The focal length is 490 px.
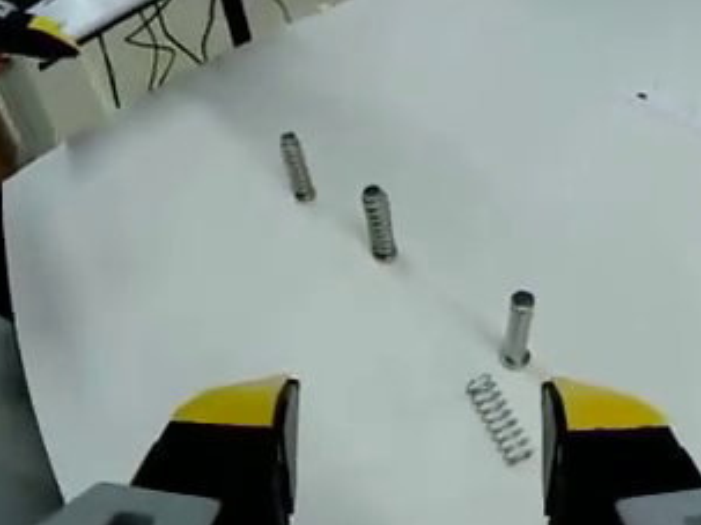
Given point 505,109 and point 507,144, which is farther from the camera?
point 505,109

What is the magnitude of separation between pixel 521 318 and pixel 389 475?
0.341ft

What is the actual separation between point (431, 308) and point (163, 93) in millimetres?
468

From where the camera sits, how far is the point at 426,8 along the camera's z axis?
0.617m

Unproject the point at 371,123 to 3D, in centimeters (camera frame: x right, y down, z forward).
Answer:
(1.8, -12.8, 44.1)

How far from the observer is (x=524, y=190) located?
0.346 meters

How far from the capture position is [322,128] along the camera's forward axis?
45.0 cm

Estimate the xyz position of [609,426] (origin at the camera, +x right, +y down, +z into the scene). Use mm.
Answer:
(48, 34, 82)

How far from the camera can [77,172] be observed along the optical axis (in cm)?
48.7

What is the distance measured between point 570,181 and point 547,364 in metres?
0.160

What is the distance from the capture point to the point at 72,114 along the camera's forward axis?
7.769 ft

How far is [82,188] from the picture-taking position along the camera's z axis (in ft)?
1.512

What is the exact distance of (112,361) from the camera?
12.22 inches

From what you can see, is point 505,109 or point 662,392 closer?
point 662,392

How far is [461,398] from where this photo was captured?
0.254 meters

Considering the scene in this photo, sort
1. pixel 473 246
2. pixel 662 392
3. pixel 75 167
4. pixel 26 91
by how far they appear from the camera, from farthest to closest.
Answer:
pixel 26 91, pixel 75 167, pixel 473 246, pixel 662 392

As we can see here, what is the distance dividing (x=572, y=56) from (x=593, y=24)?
11.4cm

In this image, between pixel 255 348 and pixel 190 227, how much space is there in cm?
13.8

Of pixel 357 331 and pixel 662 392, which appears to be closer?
pixel 662 392

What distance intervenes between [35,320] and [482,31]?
1.904ft

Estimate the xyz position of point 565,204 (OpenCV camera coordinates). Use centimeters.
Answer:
(15.5, -3.9, 32.9)

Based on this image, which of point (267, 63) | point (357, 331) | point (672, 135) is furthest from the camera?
point (267, 63)

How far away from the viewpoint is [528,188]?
348 mm
